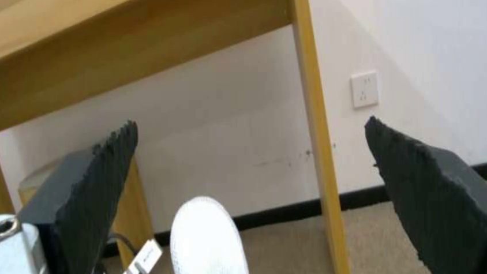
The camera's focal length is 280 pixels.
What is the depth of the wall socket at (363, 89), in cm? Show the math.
Physical span: about 9.0 cm
Endpoints: (352, 90), (378, 88)
Span in pixels = sqrt((378 - 352)^2 + (90 - 88)^2) = 26 px
Distance from the camera = focal length * physical span / span in pixels = 280 * 9.0 / 26 = 96.9 cm
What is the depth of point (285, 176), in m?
1.13
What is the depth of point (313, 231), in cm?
105.5
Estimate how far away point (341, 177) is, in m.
1.09
